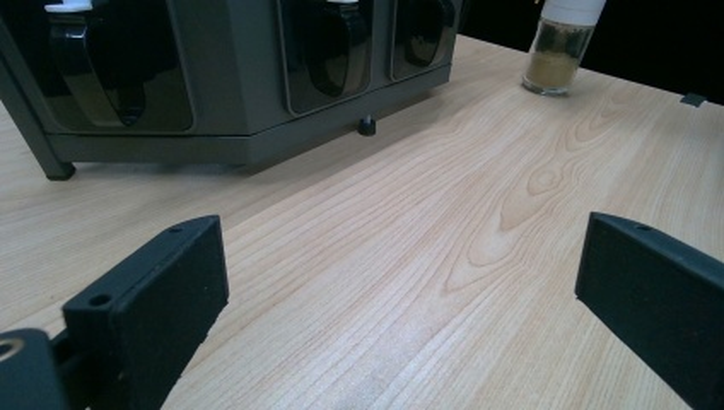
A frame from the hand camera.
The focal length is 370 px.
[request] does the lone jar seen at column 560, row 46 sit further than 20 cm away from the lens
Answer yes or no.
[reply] yes
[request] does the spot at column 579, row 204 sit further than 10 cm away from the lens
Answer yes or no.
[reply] yes
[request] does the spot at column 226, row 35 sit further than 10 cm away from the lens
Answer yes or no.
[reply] yes
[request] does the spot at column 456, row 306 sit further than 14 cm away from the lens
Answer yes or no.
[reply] yes
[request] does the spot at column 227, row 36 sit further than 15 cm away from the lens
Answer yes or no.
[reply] yes
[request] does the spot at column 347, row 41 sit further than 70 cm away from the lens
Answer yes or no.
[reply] no
